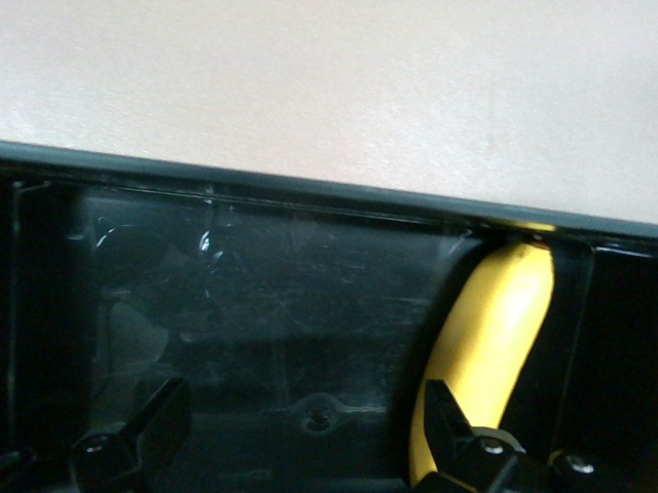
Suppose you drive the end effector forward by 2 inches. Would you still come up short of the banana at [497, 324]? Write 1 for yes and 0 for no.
0

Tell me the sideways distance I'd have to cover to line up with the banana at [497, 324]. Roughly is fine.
0.09 metres right

